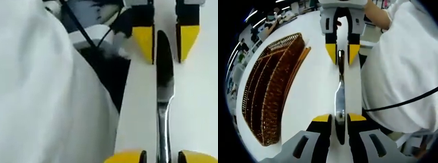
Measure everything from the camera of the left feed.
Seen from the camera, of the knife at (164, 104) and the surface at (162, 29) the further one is the surface at (162, 29).
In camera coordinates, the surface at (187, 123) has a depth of 13.6 centimetres.
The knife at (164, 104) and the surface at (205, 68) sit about 7.0 centimetres from each other.
